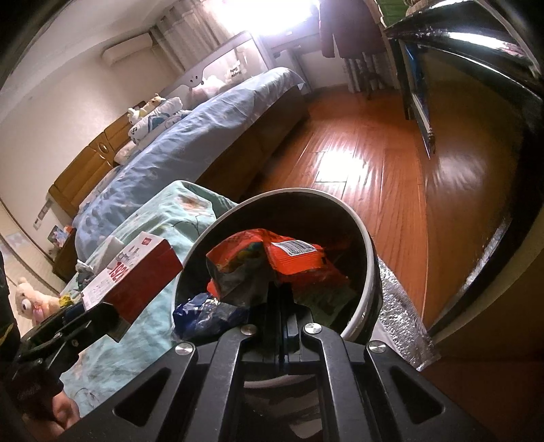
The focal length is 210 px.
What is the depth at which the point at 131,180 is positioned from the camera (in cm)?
59.5

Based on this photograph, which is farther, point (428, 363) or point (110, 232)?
point (110, 232)

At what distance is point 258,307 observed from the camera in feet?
0.325

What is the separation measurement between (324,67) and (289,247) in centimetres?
249.6

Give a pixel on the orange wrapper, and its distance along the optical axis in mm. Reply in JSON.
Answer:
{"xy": [292, 262], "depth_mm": 103}

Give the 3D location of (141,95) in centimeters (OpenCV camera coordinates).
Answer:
(-189.6, -195.1, 200.4)

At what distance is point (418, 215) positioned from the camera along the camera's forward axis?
0.645 m

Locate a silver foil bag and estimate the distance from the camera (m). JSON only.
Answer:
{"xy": [401, 313], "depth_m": 0.314}

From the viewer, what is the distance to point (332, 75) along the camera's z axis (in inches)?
69.80

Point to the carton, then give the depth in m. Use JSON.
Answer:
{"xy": [136, 269], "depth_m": 0.118}

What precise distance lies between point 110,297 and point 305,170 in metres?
1.101

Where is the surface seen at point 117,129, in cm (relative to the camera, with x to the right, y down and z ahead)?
(-200.0, -132.1, 183.0)

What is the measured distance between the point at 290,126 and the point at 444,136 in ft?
4.284

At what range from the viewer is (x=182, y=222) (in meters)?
0.299

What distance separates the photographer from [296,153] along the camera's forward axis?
1.251 m

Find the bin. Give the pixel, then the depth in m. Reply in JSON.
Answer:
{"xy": [366, 235], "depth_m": 0.150}

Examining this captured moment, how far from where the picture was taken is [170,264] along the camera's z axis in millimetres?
139

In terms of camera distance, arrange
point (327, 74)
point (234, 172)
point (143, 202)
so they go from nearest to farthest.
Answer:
point (143, 202) → point (234, 172) → point (327, 74)

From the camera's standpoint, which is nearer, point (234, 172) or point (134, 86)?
point (234, 172)

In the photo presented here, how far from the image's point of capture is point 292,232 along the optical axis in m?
0.251

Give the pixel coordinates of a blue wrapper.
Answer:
[204, 311]

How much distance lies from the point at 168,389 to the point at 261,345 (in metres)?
0.041
